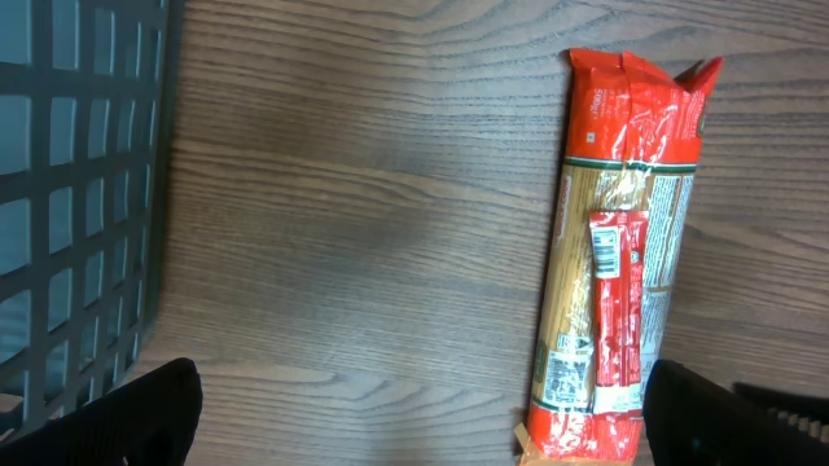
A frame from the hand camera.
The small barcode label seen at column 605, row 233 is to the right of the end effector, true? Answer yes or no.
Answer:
Yes.
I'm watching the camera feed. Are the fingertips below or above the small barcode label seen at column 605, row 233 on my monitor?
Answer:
Below.
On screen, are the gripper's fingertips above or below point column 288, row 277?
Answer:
Below.
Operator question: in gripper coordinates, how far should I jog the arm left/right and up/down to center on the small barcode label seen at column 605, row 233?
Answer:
Right 12.2 centimetres, down 4.6 centimetres.
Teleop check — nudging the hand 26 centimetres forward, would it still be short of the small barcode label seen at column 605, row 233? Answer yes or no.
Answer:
No.
